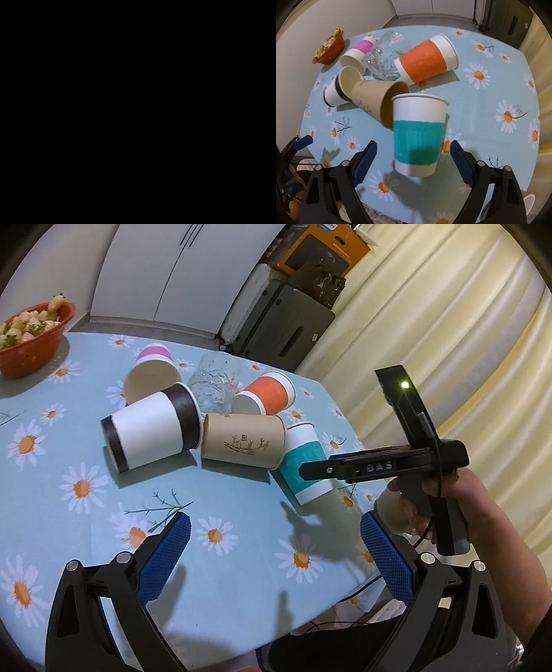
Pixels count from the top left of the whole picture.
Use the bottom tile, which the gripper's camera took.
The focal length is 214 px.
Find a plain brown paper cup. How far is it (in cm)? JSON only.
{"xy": [243, 441], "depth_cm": 22.3}
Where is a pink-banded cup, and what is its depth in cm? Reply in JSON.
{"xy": [154, 371], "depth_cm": 19.6}
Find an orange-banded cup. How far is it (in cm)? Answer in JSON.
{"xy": [267, 395], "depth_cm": 29.6}
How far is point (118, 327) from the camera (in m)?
0.93
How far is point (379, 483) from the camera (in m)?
0.44
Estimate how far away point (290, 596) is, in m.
0.19
